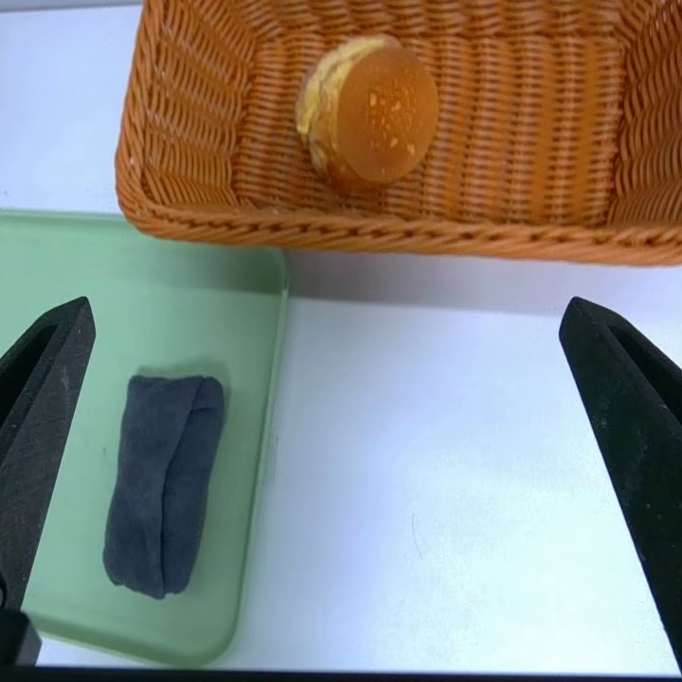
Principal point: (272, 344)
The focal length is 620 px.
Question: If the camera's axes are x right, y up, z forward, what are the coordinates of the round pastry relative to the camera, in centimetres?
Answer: (5.0, 12.7, 31.5)

